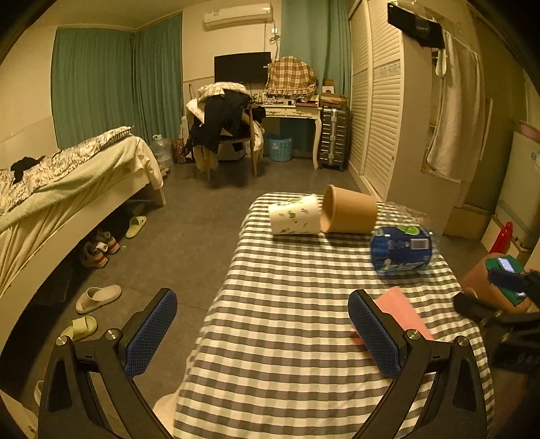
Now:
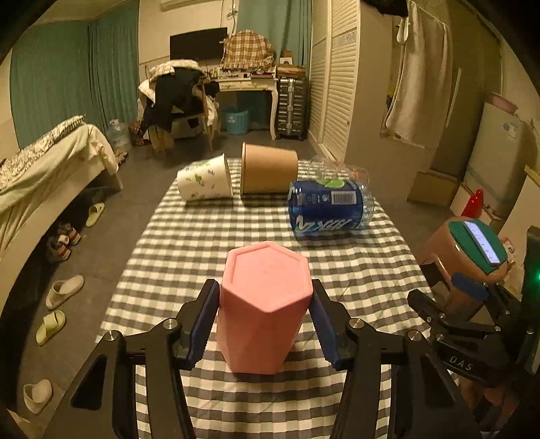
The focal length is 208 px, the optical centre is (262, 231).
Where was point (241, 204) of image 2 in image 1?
[327, 242]
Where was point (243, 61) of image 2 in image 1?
[287, 87]
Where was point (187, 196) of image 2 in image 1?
[278, 231]
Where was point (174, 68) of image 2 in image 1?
[224, 90]
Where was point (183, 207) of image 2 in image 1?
[271, 240]
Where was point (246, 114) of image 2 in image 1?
[289, 142]
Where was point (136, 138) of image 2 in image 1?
[179, 155]
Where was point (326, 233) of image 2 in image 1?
[400, 272]
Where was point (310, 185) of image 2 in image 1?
[393, 231]
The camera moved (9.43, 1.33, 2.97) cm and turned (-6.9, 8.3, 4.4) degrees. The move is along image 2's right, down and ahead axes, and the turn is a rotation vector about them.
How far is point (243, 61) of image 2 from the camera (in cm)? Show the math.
Match in image 1: (287, 87)
Lens distortion: too large to triangulate
Depth: about 174.2 cm
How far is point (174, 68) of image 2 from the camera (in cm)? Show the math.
Match in image 1: (224, 90)
Lens distortion: too large to triangulate
Depth: about 107.7 cm
